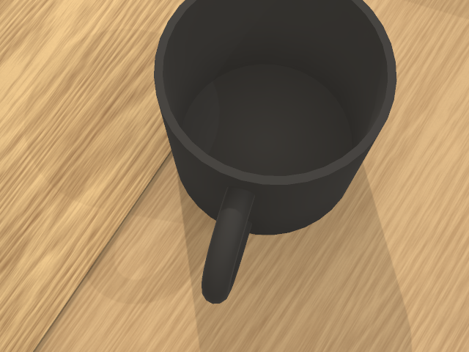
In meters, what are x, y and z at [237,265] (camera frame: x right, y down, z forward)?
(0.001, 0.035, 0.256)

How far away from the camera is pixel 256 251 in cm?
28.3

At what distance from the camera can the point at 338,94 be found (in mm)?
293

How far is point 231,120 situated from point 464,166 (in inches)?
4.19

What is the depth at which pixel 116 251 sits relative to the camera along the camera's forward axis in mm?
283

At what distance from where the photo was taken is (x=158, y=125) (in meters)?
0.30

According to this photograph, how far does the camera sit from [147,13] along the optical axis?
315mm

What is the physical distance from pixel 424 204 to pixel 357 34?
8.8 cm

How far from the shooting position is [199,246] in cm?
28.4

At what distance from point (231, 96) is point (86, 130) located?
68 mm

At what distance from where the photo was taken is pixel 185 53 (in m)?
0.25

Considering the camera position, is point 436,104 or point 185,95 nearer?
point 185,95

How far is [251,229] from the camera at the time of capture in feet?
0.91

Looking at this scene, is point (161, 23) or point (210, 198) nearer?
point (210, 198)

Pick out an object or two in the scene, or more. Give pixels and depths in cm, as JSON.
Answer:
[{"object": "mug", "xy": [270, 113], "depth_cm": 29.6}]

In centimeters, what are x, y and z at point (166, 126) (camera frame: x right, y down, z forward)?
(-2.3, -1.7, 22.6)

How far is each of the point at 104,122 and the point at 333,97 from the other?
0.10 m

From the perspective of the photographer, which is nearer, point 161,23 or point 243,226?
point 243,226
